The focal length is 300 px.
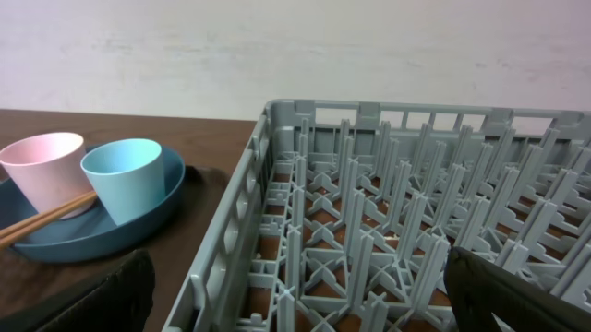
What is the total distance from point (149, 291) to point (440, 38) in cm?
56.9

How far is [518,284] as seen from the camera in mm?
68

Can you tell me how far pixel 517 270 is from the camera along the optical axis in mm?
272

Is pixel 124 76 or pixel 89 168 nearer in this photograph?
pixel 89 168

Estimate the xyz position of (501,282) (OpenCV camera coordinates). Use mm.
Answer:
(49, 28, 70)

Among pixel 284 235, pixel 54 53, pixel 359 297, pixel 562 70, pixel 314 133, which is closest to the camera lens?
pixel 359 297

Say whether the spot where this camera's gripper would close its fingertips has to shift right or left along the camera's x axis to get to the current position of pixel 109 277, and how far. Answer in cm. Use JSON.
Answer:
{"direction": "left", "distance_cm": 4.6}

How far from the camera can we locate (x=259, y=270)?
27.9 centimetres

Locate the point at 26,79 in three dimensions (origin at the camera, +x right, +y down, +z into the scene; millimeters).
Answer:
(-561, -179, 625)

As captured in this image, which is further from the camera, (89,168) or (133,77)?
(133,77)

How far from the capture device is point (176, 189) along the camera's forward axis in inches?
13.28

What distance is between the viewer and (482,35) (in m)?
0.498

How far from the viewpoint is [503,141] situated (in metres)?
0.419

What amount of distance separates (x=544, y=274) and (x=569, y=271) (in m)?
0.022

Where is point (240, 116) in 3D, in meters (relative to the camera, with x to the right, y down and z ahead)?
(-0.107, -0.099, 0.618)

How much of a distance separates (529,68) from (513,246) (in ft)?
1.338

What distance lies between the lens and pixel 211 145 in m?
0.528

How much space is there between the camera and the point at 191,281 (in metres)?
0.170

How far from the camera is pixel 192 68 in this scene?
0.577 meters

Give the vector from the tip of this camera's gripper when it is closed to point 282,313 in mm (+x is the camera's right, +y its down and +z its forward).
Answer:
(-6, 58, 91)

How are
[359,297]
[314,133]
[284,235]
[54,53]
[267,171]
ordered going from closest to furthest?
1. [359,297]
2. [284,235]
3. [267,171]
4. [314,133]
5. [54,53]

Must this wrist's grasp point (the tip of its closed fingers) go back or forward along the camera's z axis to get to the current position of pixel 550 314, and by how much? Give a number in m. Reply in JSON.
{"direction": "back", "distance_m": 0.037}

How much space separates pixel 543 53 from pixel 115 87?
796 millimetres

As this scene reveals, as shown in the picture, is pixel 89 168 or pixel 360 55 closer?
pixel 89 168

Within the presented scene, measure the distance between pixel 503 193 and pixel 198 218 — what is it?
1.144ft

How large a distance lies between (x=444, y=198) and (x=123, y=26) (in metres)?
0.608

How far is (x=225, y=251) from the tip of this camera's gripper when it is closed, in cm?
13.8
